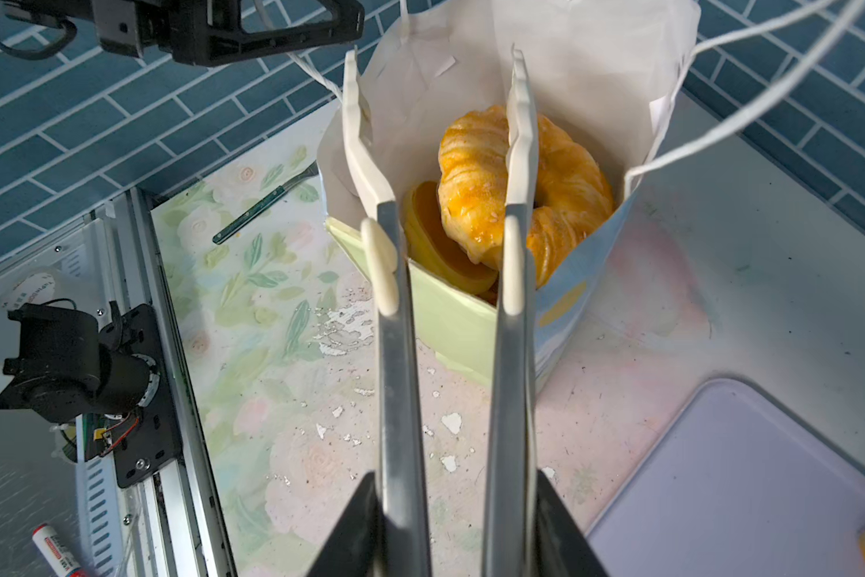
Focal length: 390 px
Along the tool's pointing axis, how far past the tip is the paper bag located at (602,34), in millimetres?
About 196 mm.

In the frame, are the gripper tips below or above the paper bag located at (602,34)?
Below.

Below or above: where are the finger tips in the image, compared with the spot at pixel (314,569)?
Above.

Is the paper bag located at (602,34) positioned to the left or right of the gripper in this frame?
Right.

